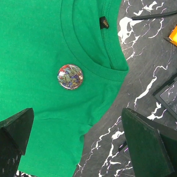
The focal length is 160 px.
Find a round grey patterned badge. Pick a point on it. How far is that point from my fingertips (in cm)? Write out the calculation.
Where the fingertips would meet: at (77, 110), depth ≈ 14.9 cm
Round grey patterned badge: at (70, 77), depth ≈ 27.7 cm
Forward = object depth - fingertip depth = 27.7 - 14.9 = 12.8 cm
Right of the fingertips ≈ -1.4 cm
Down from the fingertips ≈ -4.1 cm
Total distance = √(forward² + right² + down²) = √(12.8² + (-1.4)² + (-4.1)²) = 13.5 cm
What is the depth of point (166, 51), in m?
0.261
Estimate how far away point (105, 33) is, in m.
0.255
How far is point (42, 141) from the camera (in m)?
0.315
